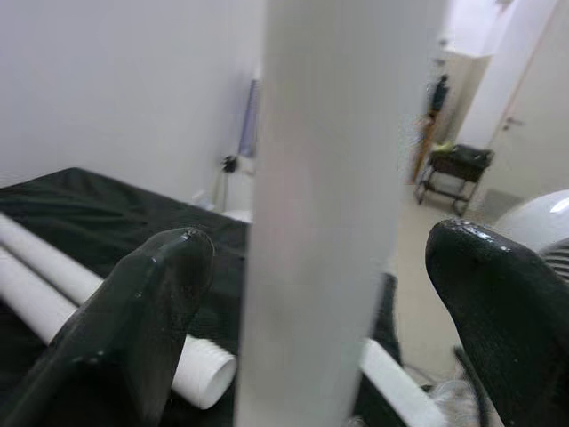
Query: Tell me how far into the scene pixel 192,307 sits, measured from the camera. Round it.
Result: 9 centimeters
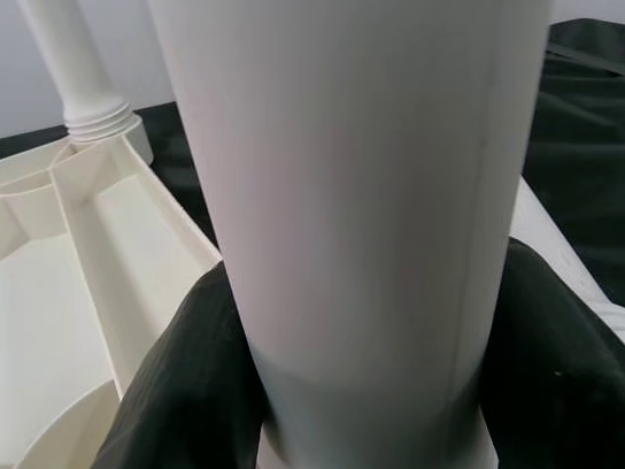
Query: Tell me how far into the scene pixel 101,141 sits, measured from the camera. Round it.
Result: 35 centimeters
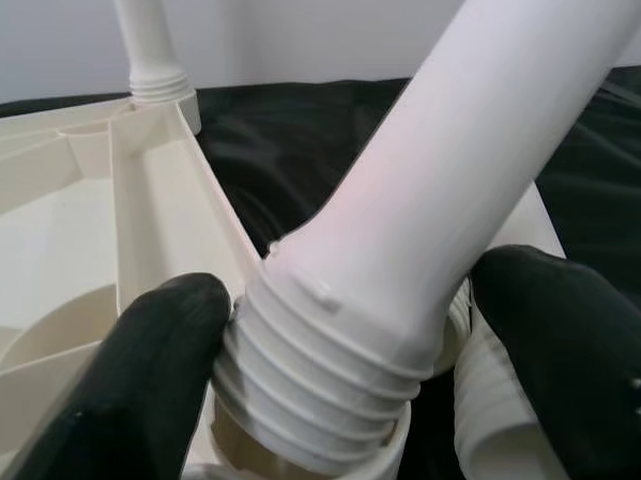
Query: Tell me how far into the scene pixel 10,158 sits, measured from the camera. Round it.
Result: 29 centimeters
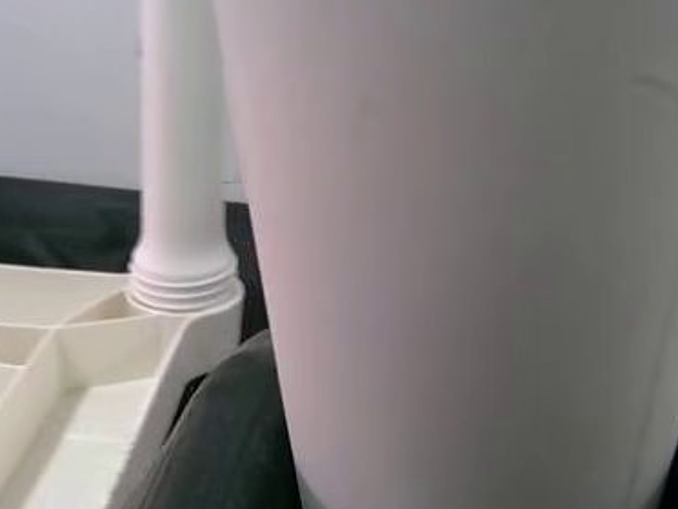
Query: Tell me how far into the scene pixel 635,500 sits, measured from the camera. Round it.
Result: 6 centimeters
